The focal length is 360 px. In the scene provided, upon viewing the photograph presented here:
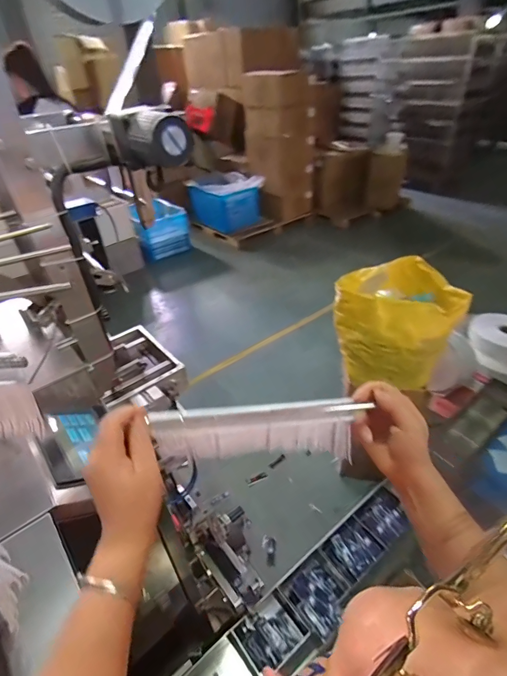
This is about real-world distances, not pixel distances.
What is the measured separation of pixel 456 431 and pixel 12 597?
146.3 cm

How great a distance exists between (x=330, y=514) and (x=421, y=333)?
2.813 feet

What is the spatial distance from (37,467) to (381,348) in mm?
996

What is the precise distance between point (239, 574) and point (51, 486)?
645mm

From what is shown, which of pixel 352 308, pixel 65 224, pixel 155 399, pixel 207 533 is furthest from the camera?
pixel 352 308

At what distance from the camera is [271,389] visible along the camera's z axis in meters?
2.545

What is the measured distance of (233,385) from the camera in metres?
2.556

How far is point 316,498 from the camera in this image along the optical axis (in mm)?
1553

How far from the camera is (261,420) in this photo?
39.2 cm

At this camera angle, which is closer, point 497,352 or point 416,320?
point 416,320

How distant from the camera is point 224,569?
38.17 inches

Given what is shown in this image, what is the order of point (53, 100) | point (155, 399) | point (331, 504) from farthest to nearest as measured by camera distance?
1. point (53, 100)
2. point (331, 504)
3. point (155, 399)

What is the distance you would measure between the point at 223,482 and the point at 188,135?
144.7cm

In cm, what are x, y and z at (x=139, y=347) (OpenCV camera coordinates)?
(-34.0, 2.7, 108.8)

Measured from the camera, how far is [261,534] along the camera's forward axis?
1562mm

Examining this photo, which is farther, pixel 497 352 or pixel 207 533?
pixel 497 352

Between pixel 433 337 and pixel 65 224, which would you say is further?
pixel 433 337

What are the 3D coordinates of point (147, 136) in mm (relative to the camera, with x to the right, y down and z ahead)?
(-144, -273, 494)

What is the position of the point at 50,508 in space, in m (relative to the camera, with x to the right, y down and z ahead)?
(-0.271, 0.227, 0.484)

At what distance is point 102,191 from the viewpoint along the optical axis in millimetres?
895

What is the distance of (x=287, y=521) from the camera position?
1.577 metres

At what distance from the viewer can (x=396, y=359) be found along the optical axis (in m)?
1.174

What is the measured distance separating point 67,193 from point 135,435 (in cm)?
74.4
